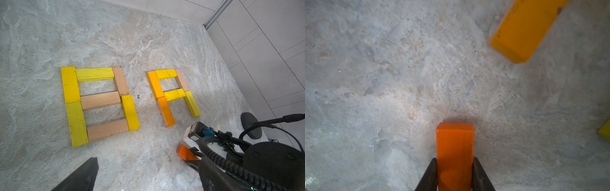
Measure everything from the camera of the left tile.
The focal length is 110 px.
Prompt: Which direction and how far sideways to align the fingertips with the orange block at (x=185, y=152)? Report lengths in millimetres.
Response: I'd say 101 mm right.

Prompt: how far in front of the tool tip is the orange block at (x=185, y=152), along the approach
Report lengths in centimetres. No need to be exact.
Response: About 14 cm.

